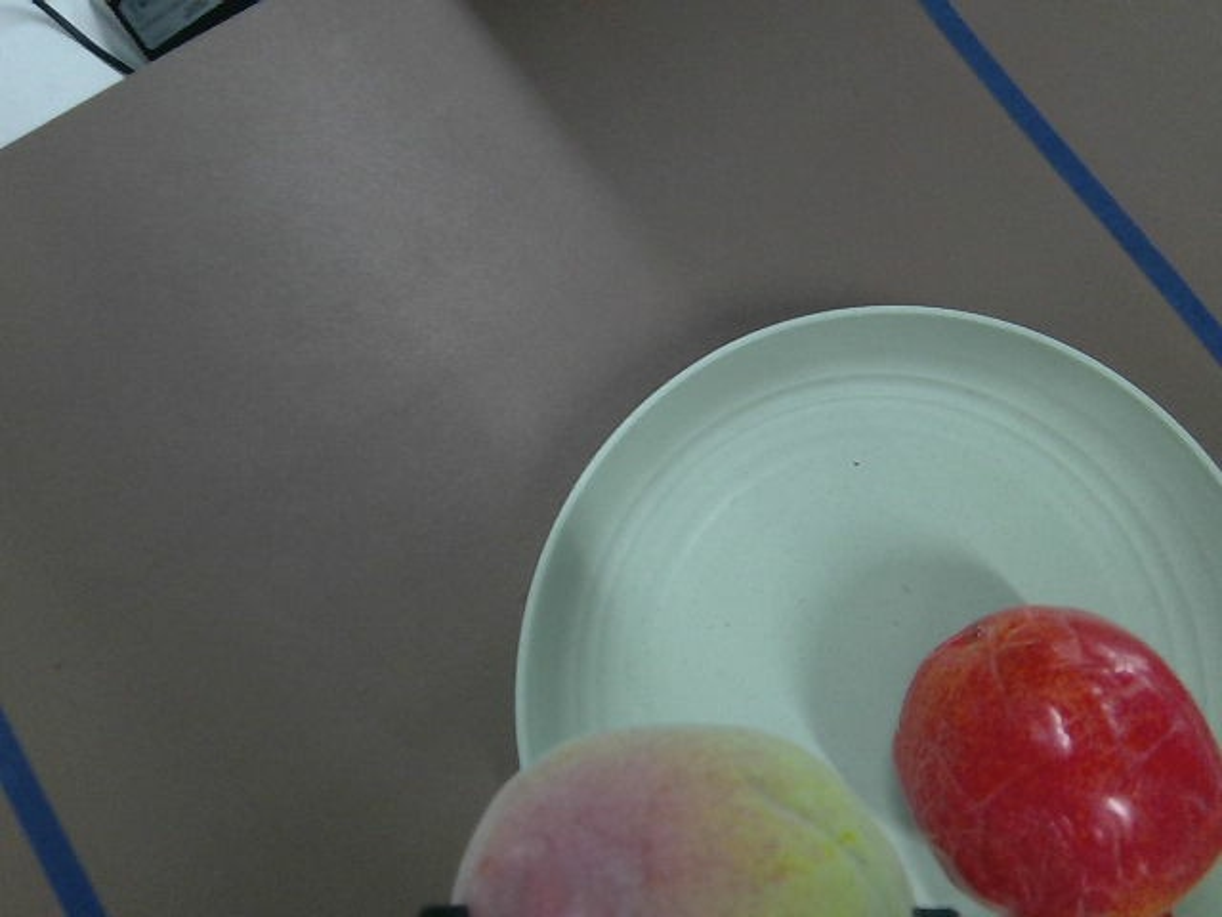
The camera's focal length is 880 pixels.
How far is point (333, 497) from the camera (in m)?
0.300
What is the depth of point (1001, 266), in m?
0.318
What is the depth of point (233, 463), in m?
0.303
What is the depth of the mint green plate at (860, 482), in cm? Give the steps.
Physical span ≈ 15.3 cm
Opposite edges: (838, 767), (993, 319)
Span in pixels = √((993 - 838)² + (767 - 319)²) = 474 px
Depth = focal length · physical span / span in pixels = 880 · 15.3 / 474 = 28.4 cm
